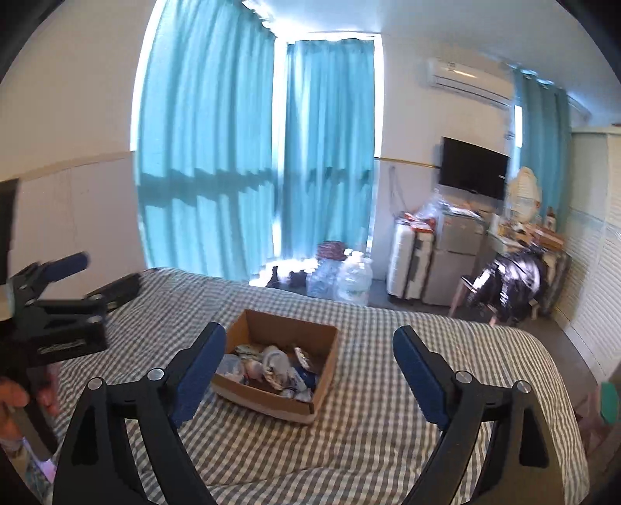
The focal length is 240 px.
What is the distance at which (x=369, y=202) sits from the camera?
7.129 ft

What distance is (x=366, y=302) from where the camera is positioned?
6.035 ft

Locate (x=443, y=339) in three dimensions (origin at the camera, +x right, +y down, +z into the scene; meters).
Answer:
(0.354, 0.207, 0.539)

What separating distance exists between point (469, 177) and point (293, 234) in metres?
1.81

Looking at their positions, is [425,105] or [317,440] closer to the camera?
[317,440]

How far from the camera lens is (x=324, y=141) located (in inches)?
81.07

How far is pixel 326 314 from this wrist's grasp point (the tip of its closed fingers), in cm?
53.8

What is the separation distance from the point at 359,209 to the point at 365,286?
0.85 metres

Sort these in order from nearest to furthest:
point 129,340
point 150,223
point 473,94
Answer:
point 129,340, point 150,223, point 473,94

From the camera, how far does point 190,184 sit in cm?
110.6

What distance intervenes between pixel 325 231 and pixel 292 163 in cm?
75.7

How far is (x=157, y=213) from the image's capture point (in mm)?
936

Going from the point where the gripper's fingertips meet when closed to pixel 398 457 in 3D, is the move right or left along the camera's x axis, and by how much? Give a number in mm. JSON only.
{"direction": "right", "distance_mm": 156}

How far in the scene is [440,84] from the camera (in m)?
1.44

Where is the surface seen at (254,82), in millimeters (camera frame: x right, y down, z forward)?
(-416, -1328, 1388)

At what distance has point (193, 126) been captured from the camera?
1001 mm

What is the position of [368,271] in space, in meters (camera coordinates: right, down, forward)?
(0.435, 0.079, 1.734)

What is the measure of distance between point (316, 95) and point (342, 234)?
142.0 cm

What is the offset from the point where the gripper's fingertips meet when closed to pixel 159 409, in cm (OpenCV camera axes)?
(-5.1, 1.3, -7.3)

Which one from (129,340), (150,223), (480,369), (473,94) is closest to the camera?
(480,369)

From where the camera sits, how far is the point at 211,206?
4.280 ft

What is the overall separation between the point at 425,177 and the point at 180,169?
1892 mm

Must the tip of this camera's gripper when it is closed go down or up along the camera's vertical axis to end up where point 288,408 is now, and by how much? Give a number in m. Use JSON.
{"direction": "down", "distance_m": 0.207}

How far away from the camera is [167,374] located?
74mm

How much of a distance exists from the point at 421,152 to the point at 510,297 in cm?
143.3

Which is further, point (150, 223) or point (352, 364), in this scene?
point (150, 223)

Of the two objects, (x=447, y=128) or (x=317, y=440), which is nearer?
(x=317, y=440)
